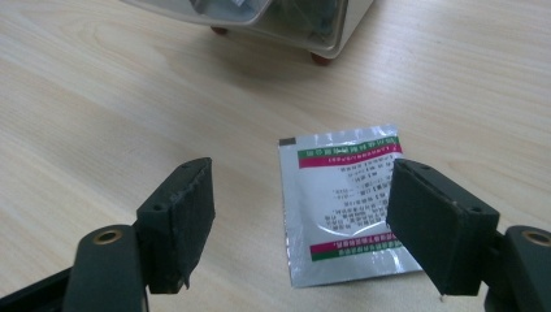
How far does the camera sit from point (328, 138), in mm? Around 168 mm.
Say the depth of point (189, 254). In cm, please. Somewhere near 7.4 cm.
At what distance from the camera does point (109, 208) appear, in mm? Estimated at 151 mm.
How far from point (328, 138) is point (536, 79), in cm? They're about 16.1 cm apart.
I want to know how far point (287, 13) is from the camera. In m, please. Maybe 0.179 m.
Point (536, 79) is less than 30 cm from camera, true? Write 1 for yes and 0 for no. 1
